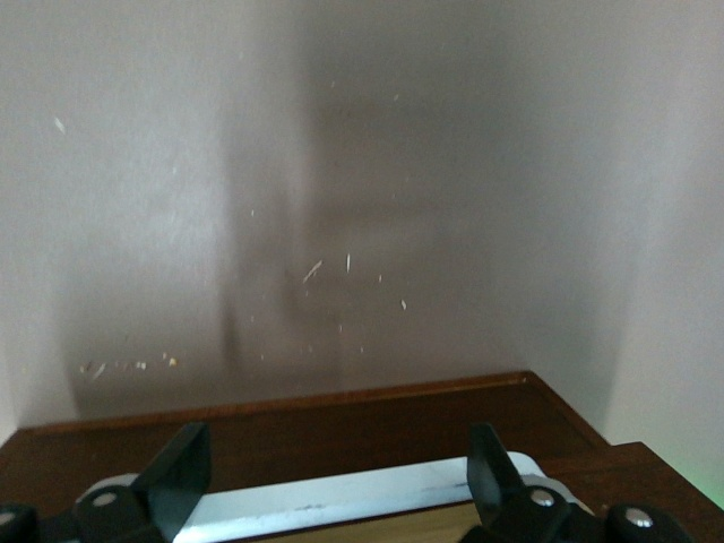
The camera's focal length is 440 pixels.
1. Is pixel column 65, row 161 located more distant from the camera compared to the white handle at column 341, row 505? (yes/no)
yes
